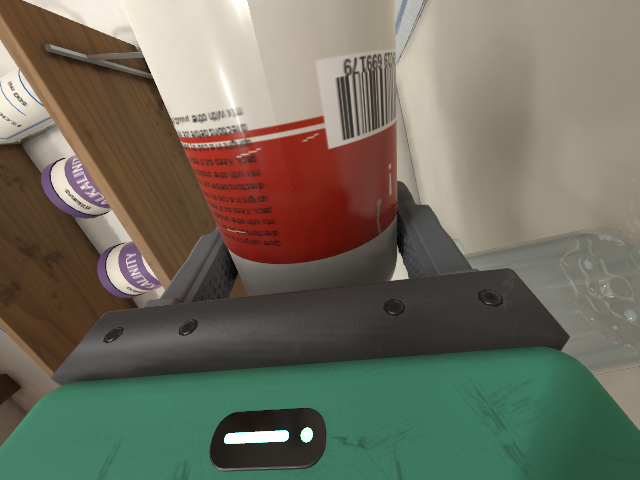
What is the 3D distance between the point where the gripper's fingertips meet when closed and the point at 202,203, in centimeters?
50.2

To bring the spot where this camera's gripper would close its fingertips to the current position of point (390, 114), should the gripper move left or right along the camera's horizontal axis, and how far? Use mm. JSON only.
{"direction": "right", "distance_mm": 25}

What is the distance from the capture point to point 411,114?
44.6 centimetres

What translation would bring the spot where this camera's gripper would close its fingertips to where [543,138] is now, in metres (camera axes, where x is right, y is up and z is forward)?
(0.146, 0.047, 0.014)

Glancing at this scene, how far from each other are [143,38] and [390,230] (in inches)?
3.74

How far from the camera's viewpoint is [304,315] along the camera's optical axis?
0.061 meters

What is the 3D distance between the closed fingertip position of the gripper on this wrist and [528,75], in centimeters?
16.0

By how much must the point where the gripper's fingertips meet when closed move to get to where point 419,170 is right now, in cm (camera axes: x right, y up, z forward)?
(19.6, 11.6, 35.0)

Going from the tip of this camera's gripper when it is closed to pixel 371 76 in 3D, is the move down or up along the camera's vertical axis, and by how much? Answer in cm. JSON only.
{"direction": "up", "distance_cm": 2.6}

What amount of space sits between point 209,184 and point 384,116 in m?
0.059

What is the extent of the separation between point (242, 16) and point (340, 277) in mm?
77

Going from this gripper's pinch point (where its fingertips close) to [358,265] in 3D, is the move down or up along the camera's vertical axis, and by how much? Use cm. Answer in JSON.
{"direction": "down", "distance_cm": 2.8}

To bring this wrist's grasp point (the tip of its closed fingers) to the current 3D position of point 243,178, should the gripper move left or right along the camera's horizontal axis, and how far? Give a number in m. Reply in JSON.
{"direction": "left", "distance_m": 0.019}

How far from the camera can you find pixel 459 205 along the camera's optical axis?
34.5 cm

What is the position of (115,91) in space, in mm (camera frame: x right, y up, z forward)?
(-340, 247, 430)

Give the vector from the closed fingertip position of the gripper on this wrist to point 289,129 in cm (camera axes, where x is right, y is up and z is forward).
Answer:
(-0.5, 1.0, -8.5)

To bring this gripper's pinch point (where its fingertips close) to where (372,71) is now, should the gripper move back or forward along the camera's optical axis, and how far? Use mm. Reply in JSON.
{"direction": "back", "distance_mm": 82}

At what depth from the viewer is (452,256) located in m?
0.086

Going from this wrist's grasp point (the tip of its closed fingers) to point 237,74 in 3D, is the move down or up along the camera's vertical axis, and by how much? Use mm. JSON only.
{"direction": "up", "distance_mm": 20}

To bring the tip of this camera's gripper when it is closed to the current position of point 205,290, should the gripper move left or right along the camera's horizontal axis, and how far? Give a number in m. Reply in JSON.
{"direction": "left", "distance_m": 0.041}
